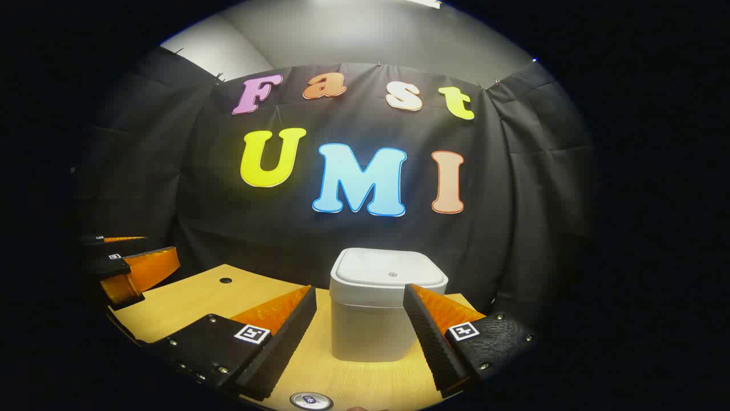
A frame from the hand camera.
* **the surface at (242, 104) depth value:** 24.5 in.
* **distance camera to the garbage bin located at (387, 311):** 9.6 in.
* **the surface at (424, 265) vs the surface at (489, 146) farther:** The surface at (489, 146).
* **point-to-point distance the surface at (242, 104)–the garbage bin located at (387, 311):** 43.7 in.
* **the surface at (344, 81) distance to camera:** 26.8 in.
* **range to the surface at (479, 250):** 27.2 in.
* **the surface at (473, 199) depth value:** 27.6 in.
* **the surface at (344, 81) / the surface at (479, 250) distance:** 44.0 in.
